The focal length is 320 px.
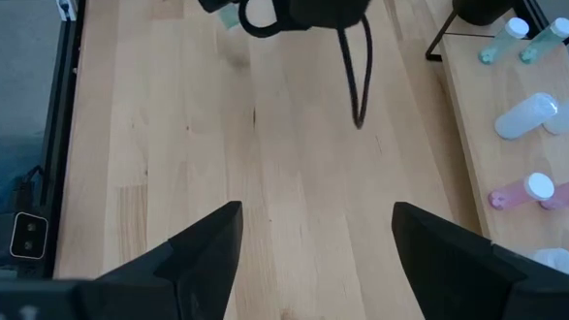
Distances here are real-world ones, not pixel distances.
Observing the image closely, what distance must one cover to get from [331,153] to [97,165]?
0.964 feet

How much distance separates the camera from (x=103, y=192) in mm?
375

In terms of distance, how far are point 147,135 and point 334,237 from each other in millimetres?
268

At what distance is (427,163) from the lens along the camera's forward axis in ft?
1.399

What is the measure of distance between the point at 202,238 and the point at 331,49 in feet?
1.508

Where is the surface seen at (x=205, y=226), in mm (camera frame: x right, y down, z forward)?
(-21, 18, 83)

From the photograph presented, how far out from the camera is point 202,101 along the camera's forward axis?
432 millimetres

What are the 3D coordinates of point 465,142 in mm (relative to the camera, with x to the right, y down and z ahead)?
(231, -23, 396)

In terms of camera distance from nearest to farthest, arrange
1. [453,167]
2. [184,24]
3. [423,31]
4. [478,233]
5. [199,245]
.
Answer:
[199,245], [478,233], [453,167], [184,24], [423,31]

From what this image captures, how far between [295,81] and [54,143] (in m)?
0.319

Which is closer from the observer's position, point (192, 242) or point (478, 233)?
point (192, 242)

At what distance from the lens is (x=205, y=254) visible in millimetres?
72

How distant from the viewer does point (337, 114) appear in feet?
1.453

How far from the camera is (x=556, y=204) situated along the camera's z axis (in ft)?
1.150

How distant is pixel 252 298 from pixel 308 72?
314 millimetres

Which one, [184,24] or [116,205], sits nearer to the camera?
[116,205]

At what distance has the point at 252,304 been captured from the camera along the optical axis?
344mm

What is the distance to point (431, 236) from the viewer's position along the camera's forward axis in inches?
3.17

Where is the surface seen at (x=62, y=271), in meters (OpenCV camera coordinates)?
(-0.240, 0.120, 0.341)

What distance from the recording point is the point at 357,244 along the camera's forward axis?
377mm

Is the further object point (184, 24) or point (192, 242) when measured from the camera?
point (184, 24)

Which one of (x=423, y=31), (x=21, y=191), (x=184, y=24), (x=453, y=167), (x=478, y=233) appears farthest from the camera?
(x=423, y=31)

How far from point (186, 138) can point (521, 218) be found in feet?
1.365
